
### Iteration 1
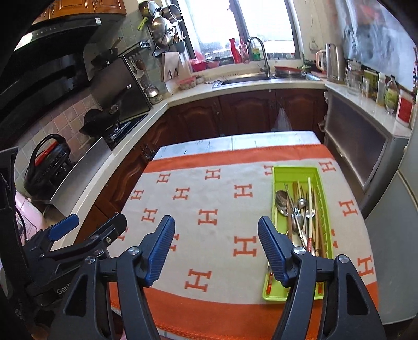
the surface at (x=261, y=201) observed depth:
37 cm
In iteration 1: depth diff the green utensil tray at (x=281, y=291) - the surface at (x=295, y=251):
14 cm

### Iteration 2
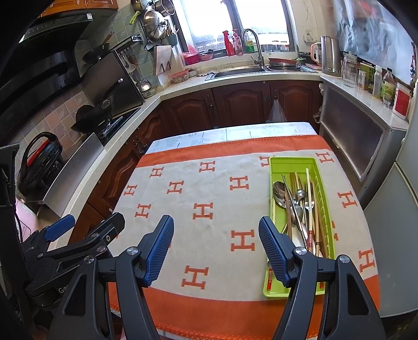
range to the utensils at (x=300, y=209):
28 cm
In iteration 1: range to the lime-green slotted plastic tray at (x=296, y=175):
37 cm
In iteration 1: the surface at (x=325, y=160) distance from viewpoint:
41 cm
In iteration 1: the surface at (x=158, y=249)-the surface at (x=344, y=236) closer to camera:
the surface at (x=158, y=249)
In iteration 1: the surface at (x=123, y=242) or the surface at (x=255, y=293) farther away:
the surface at (x=123, y=242)
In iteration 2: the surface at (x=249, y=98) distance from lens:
92 cm
